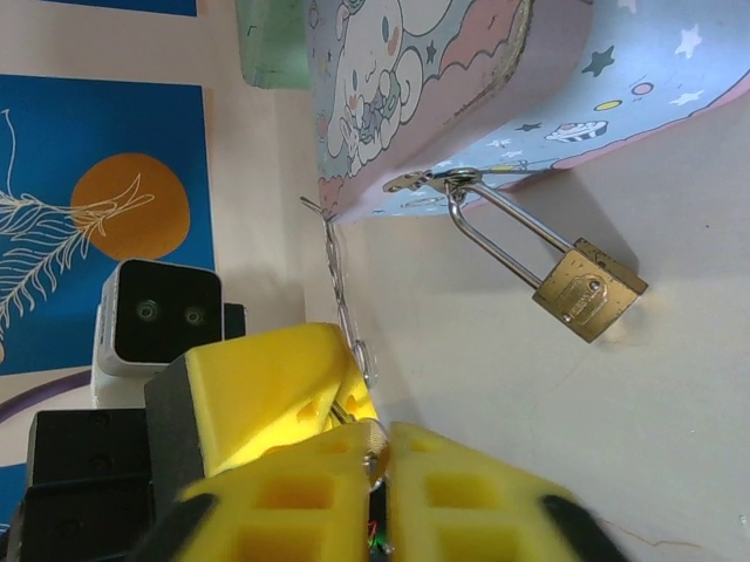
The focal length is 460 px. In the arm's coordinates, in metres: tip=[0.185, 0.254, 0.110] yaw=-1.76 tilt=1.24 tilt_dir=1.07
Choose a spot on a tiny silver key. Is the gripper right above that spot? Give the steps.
Tiny silver key: at (375, 452)
Going straight down, the gripper lands at: (722, 382)
Error right in the picture ≈ 0.012 m, ignoring height (the point only appears left of the landing spot because of the viewpoint)
Error up in the picture ≈ 0.006 m, ignoring height (the point only appears below the landing spot because of the viewpoint)
Picture right, in the arm's axes = (cos(yaw), sin(yaw)) = (cos(-1.76), sin(-1.76)) = (-0.188, -0.982)
Picture up, in the arm's axes = (-sin(yaw), cos(yaw)) = (0.982, -0.188)
Move = error right × picture right + error up × picture up = 0.012 × (-0.188, -0.982) + 0.006 × (0.982, -0.188) = (0.004, -0.013) m
Goal = tip + move = (0.185, 0.254) + (0.004, -0.013) = (0.189, 0.241) m
Distance to move = √(0.004² + (-0.013)²) = 0.014 m
Lined up (within 0.02 m)? 0.014 < 0.02, so yes
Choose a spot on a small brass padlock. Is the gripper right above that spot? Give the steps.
Small brass padlock: at (590, 290)
Going straight down, the gripper lands at: (722, 382)
Error right in the picture ≈ -0.034 m
Error up in the picture ≈ 0.021 m
Picture right, in the arm's axes = (cos(yaw), sin(yaw)) = (cos(-1.76), sin(-1.76)) = (-0.188, -0.982)
Picture up, in the arm's axes = (-sin(yaw), cos(yaw)) = (0.982, -0.188)
Move = error right × picture right + error up × picture up = -0.034 × (-0.188, -0.982) + 0.021 × (0.982, -0.188) = (0.027, 0.029) m
Goal = tip + move = (0.185, 0.254) + (0.027, 0.029) = (0.212, 0.283) m
Distance to move = √(0.027² + 0.029²) = 0.040 m
Lined up (within 0.02 m)? 0.040 ≥ 0.02, so no
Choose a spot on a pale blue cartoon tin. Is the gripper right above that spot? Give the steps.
Pale blue cartoon tin: at (469, 70)
Going straight down, the gripper lands at: (722, 382)
Error right in the picture ≈ -0.016 m
Error up in the picture ≈ 0.078 m
Picture right, in the arm's axes = (cos(yaw), sin(yaw)) = (cos(-1.76), sin(-1.76)) = (-0.188, -0.982)
Picture up, in the arm's axes = (-sin(yaw), cos(yaw)) = (0.982, -0.188)
Move = error right × picture right + error up × picture up = -0.016 × (-0.188, -0.982) + 0.078 × (0.982, -0.188) = (0.080, 0.001) m
Goal = tip + move = (0.185, 0.254) + (0.080, 0.001) = (0.265, 0.255) m
Distance to move = √(0.080² + 0.001²) = 0.080 m
Lined up (within 0.02 m)? 0.080 ≥ 0.02, so no
